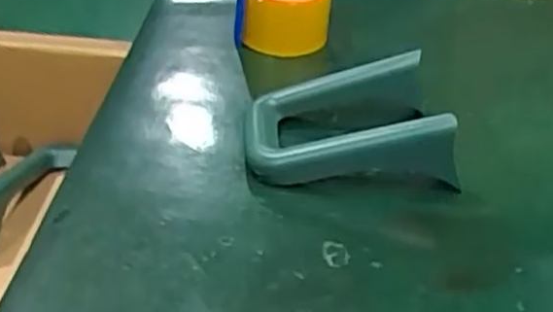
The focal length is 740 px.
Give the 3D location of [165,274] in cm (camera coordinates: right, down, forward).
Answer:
(-7.1, 7.6, 48.6)

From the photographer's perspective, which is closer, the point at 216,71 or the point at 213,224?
the point at 213,224

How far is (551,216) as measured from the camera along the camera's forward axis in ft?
1.83

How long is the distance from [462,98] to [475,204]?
0.14 m

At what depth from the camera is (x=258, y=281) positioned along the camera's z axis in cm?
48.1

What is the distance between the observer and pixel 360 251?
51.1cm

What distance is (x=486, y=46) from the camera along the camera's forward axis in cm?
75.5

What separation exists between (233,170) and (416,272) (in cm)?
16.8

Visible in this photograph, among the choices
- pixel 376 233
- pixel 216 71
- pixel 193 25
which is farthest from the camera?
pixel 193 25

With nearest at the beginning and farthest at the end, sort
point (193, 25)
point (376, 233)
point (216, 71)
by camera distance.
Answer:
point (376, 233)
point (216, 71)
point (193, 25)

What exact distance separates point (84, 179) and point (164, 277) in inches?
5.14

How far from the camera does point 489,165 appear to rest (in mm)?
620

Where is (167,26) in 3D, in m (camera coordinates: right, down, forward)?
(-0.116, -0.138, 0.782)

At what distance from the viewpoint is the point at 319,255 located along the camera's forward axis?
50.2 cm

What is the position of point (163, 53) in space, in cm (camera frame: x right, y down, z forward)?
(-10.9, -9.9, 71.3)

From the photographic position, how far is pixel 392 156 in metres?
0.55

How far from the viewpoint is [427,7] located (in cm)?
82.6

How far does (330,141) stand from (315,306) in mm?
132

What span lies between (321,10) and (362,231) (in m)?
0.28

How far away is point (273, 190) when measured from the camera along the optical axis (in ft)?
1.83

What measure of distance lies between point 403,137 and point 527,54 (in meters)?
0.28

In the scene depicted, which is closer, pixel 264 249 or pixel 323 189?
pixel 264 249

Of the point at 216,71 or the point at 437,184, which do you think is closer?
the point at 437,184
